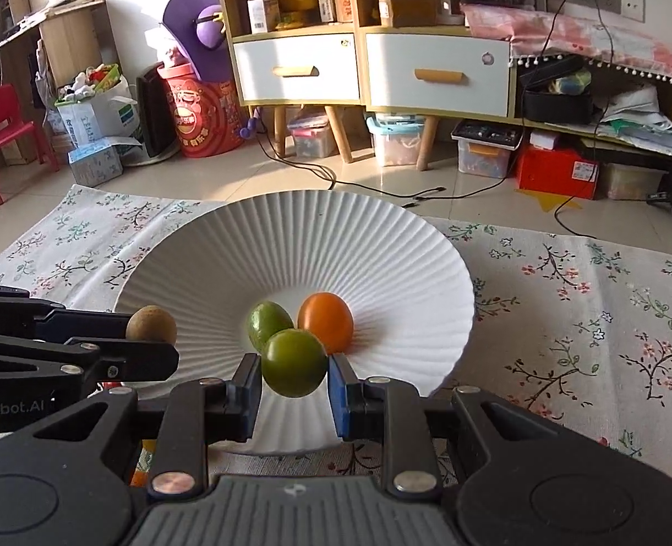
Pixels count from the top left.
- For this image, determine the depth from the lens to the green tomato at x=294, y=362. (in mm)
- 135 mm.
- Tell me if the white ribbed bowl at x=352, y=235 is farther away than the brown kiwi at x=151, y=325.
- Yes
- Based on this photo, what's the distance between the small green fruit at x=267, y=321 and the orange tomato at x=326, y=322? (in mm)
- About 32 mm, straight-line.
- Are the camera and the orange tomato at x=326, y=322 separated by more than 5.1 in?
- Yes
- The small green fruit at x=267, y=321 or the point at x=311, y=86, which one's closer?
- That's the small green fruit at x=267, y=321.
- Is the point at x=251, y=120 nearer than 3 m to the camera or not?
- Yes
